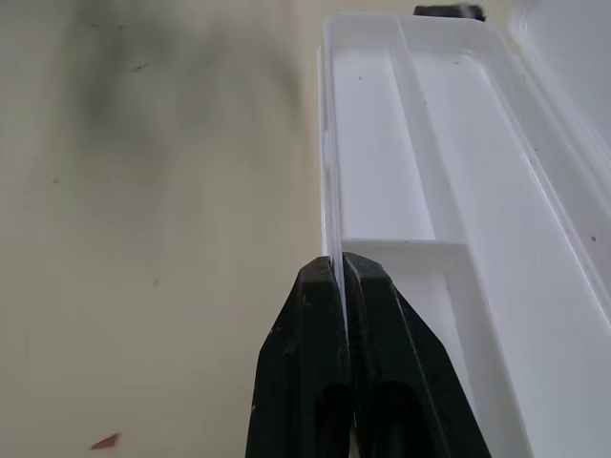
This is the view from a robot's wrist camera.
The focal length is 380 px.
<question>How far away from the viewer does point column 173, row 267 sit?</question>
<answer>About 5.1 in</answer>
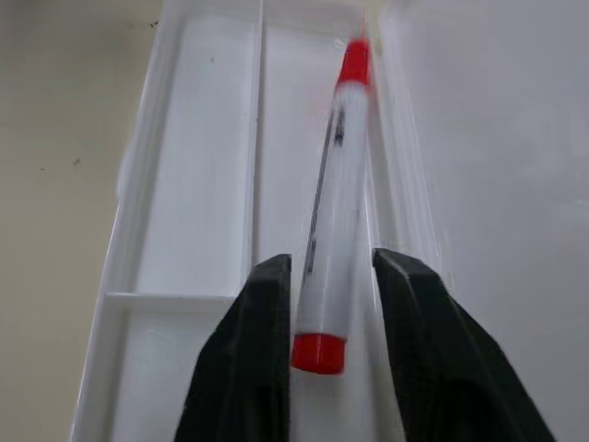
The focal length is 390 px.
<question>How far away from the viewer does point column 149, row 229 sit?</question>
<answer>About 4.9 in</answer>
